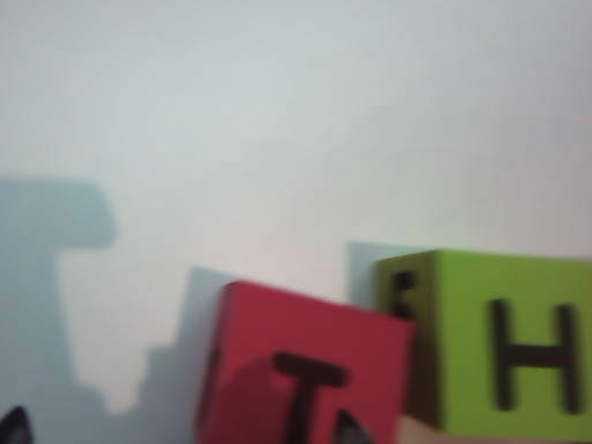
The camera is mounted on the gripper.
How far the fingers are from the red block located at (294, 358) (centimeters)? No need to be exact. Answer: about 5 cm
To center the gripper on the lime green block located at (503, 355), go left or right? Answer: right
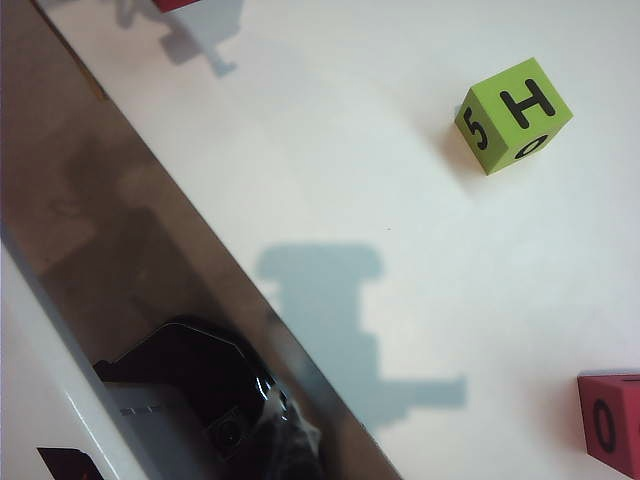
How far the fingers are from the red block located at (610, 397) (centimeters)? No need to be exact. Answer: about 26 cm
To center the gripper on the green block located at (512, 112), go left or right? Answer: right
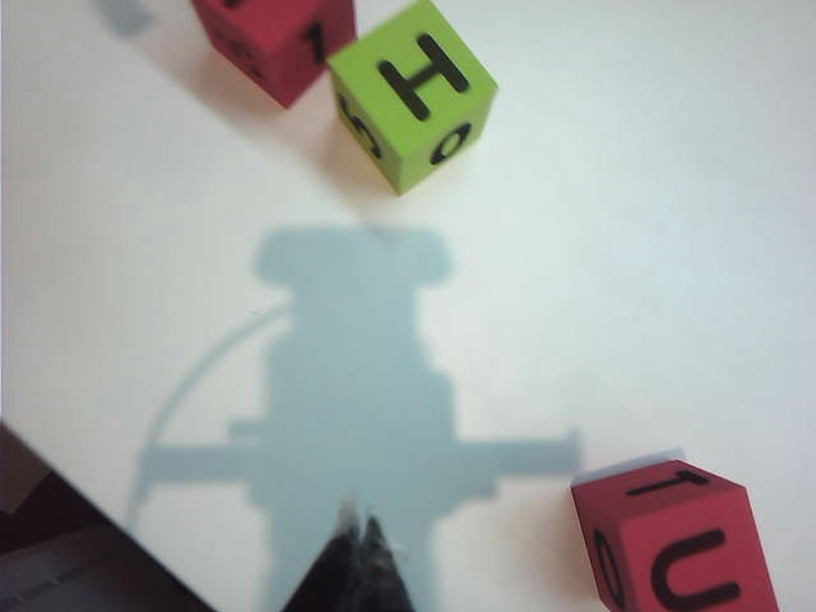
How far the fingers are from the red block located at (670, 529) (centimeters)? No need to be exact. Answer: about 16 cm
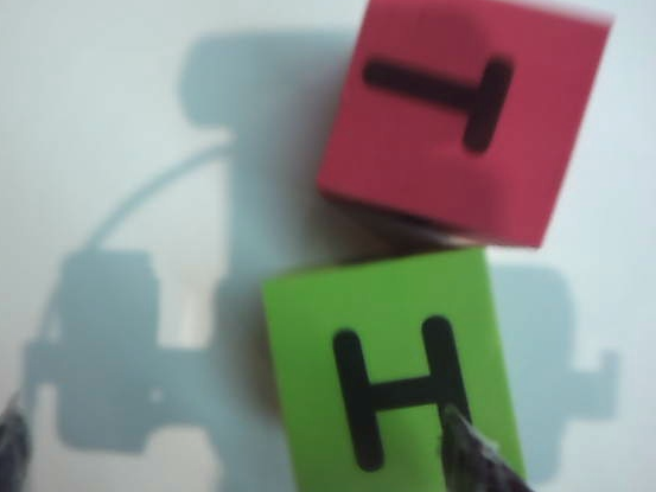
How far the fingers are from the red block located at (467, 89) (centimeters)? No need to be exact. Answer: about 8 cm
